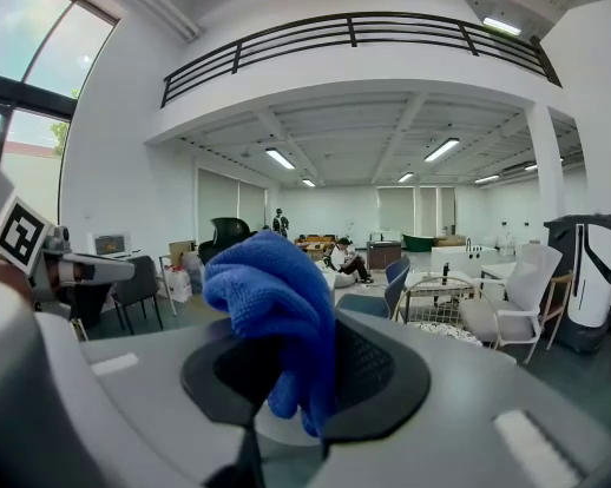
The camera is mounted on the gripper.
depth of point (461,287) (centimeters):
125.4
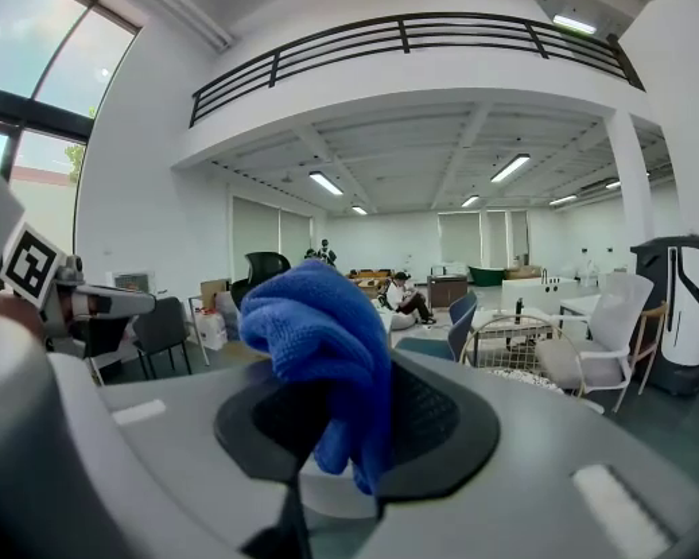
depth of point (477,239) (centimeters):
482.1
